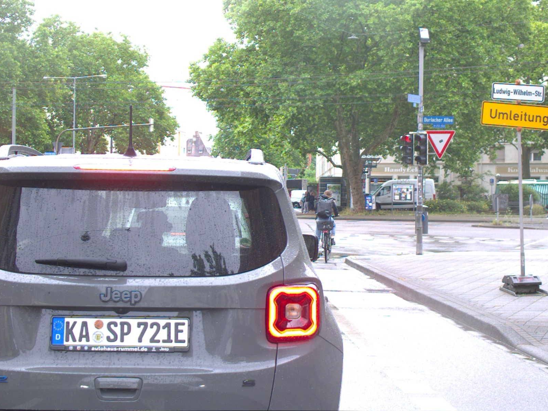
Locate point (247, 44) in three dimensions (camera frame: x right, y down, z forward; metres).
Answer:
(-1.81, -10.77, 79.14)

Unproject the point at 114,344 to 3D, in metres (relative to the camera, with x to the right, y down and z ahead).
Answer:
(-0.59, 0.51, 4.35)

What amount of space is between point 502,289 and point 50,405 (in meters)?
13.9

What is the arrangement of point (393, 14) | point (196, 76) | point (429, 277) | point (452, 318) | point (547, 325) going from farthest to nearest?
1. point (196, 76)
2. point (393, 14)
3. point (429, 277)
4. point (452, 318)
5. point (547, 325)

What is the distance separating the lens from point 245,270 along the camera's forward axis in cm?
444

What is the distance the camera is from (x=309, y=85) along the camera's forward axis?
232ft

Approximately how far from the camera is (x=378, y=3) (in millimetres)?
69591

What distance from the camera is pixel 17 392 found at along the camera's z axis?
433cm

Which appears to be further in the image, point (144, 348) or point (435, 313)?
point (435, 313)

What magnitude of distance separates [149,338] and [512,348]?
8230 millimetres

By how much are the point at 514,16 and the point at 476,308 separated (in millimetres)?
61281

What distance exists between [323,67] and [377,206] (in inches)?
397

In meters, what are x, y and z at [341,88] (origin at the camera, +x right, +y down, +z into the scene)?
(4.11, -7.08, 71.73)

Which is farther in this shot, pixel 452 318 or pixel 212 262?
pixel 452 318

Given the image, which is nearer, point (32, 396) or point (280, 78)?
point (32, 396)

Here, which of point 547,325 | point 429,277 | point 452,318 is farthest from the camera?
point 429,277

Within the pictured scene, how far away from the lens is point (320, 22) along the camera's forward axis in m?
70.7

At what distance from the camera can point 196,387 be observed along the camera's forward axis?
4.34 meters

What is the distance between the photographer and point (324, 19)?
231 feet

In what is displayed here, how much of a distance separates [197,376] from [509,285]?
14.6 meters

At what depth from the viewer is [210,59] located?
7723 centimetres

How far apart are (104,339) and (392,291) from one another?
1501cm

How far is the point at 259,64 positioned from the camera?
241ft
